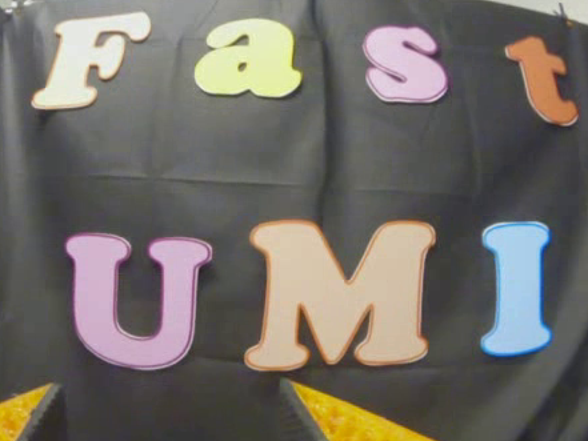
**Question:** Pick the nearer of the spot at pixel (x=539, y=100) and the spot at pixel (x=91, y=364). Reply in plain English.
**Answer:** The spot at pixel (x=91, y=364).

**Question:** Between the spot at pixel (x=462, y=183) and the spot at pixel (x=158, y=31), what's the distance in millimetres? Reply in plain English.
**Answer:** Approximately 874 millimetres.

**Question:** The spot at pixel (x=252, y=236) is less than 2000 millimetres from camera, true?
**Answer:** Yes

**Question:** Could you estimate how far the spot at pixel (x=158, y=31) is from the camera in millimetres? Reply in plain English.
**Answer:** That's 1027 millimetres.

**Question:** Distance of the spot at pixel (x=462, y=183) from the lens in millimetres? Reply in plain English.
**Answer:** It's about 934 millimetres away.

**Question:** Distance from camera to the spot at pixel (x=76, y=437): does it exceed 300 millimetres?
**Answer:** Yes

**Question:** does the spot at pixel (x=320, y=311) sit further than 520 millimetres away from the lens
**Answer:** Yes

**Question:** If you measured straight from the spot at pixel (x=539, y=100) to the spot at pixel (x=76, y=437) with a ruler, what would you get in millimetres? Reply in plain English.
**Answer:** Just about 1465 millimetres.

